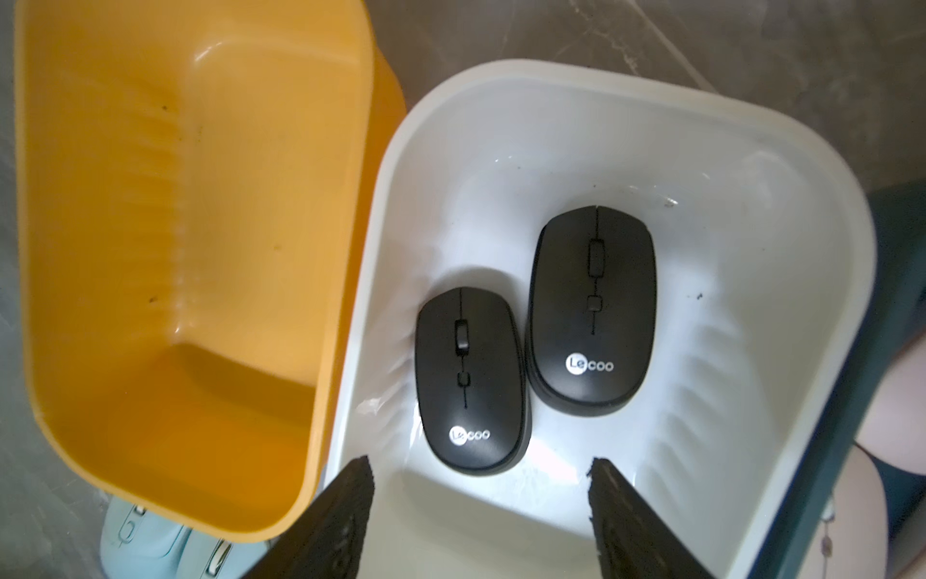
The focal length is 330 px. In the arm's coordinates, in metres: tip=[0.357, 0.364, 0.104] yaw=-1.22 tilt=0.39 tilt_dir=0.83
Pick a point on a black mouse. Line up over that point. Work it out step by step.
Black mouse: at (593, 278)
Spot straight below the gripper: (494, 386)
Offset right in the image: about 0.041 m
Offset up in the image: about 0.051 m
Image right, in the arm's axes = (cos(yaw), sin(yaw)) = (cos(-1.22), sin(-1.22)) = (0.344, -0.939)
Image up, in the arm's axes = (-sin(yaw), cos(yaw)) = (0.939, 0.344)
Move = offset right * image right + offset up * image up = 0.041 * (0.344, -0.939) + 0.051 * (0.939, 0.344) = (0.062, -0.021) m
New position = tip + move = (0.357, 0.364) + (0.062, -0.021) = (0.419, 0.343) m
Length of the move = sqrt(0.062^2 + (-0.021)^2) = 0.065 m
Lined up to begin with (within 0.02 m)? 0.065 >= 0.02, so no
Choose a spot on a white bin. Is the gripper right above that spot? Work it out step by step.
White bin: at (525, 141)
Spot straight below the gripper: (494, 386)
Offset right in the image: about 0.011 m
Offset up in the image: about 0.107 m
Image right, in the arm's axes = (cos(yaw), sin(yaw)) = (cos(-1.22), sin(-1.22)) = (0.344, -0.939)
Image up, in the arm's axes = (-sin(yaw), cos(yaw)) = (0.939, 0.344)
Move = offset right * image right + offset up * image up = 0.011 * (0.344, -0.939) + 0.107 * (0.939, 0.344) = (0.104, 0.026) m
New position = tip + move = (0.357, 0.364) + (0.104, 0.026) = (0.461, 0.390) m
Length of the move = sqrt(0.104^2 + 0.026^2) = 0.107 m
Lined up (within 0.02 m)? 0.107 >= 0.02, so no
